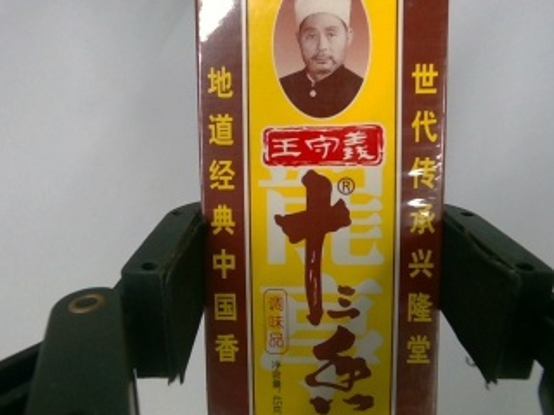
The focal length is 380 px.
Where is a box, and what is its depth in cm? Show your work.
Position in the image: (322, 70)
Opposite edges: (203, 207), (442, 207)
Size in the image = 442 - 203 = 239 px
Real size: about 5.2 cm
Distance = focal length * real size / size in the image = 380 * 5.2 / 239 = 8.3 cm
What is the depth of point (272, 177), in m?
0.082
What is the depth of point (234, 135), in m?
0.082
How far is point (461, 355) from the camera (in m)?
0.162
